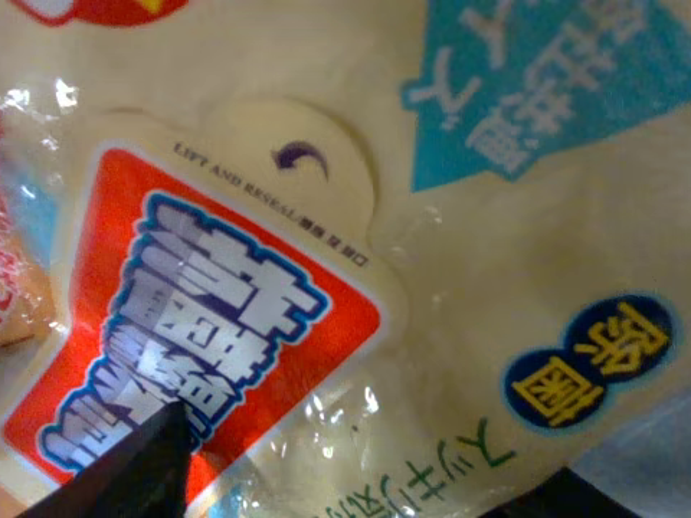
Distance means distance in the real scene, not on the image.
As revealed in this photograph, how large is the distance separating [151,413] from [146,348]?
0.015 meters

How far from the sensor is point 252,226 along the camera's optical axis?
0.212ft

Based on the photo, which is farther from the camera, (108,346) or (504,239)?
(108,346)

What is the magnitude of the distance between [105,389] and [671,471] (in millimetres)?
105

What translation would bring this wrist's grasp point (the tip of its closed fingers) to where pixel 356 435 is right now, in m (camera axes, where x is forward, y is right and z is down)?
(-0.024, 0.006, -0.007)

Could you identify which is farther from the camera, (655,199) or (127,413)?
(127,413)

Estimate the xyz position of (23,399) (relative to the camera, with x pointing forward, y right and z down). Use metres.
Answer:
(0.087, -0.062, 0.027)

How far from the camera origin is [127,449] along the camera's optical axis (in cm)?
7.1

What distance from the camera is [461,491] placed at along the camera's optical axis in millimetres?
69

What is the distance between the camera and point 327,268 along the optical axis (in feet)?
0.211

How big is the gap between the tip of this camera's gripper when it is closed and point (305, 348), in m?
0.032

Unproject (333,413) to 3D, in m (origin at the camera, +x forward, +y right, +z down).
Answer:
(0.072, -0.002, 0.024)

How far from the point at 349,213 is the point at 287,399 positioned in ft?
0.107

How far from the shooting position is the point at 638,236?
5.5 cm

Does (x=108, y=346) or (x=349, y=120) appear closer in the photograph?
(x=349, y=120)

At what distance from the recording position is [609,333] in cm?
5.9

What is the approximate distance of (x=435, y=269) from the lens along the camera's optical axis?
6.2 cm

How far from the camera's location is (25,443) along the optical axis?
8.8 centimetres

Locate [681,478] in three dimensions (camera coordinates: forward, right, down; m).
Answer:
(0.088, 0.062, 0.041)

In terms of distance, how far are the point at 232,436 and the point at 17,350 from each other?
0.044 meters

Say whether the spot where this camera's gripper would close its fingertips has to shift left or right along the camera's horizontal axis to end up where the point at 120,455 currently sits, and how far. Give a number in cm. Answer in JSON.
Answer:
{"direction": "left", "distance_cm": 2.9}

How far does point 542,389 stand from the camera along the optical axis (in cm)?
6.2

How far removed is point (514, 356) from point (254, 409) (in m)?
0.042

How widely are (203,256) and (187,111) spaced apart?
0.81 inches
